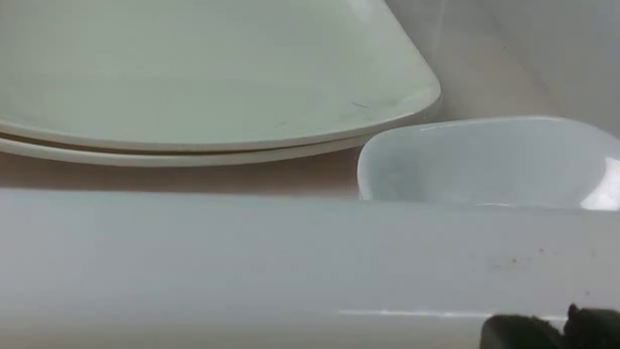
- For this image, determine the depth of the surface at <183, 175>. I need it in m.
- It's 0.383 m away.
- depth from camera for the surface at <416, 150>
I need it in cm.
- The surface at <416, 150> sits about 36.9 cm away.
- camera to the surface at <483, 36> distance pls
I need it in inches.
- Maybe 21.6 in.
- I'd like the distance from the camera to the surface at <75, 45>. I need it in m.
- Its depth is about 0.450 m.
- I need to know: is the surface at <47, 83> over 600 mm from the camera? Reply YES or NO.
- NO
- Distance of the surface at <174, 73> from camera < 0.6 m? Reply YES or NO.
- YES
